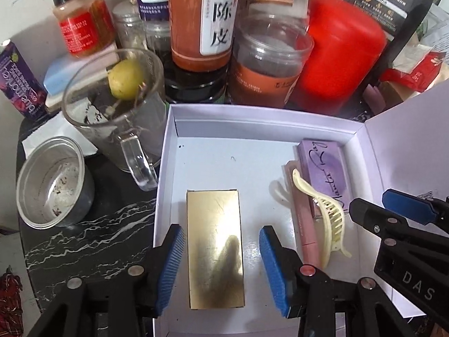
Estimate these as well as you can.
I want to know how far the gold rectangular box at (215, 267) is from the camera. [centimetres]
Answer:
15.6
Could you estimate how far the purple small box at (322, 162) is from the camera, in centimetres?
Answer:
22.1
